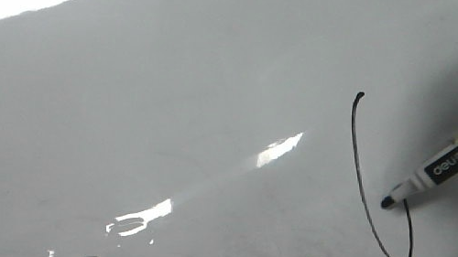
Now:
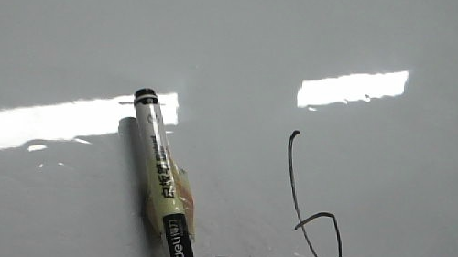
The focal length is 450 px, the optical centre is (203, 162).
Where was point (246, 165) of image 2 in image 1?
[302, 159]
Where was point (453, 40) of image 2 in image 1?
out of view
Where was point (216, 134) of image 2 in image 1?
[263, 126]
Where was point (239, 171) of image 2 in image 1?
[294, 170]
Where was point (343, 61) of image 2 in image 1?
out of view
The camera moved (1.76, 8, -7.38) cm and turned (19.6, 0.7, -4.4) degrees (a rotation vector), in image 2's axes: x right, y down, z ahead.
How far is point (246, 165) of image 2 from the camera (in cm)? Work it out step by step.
Same point in image 1: (302, 159)
Lens distortion: small
Without the rotation = (302, 159) rotated by (-19.6, -0.7, 4.4) degrees = (296, 327)
Parallax in y = 327 - 165 = 162 px
Pixels from centre = 327 - 162 = 165 px
Depth = (focal length × move down - pixels from centre × move ahead) / parallax = (450 × 8 - 165 × (-7.38)) / 162 = (3600 - (-1217.7)) / 162 = 4817.7 / 162 = 29.7 cm
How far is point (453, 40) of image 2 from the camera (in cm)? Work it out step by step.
Same point in image 1: out of view, so can't triangulate
Depth by eye ≈ 47.1 cm
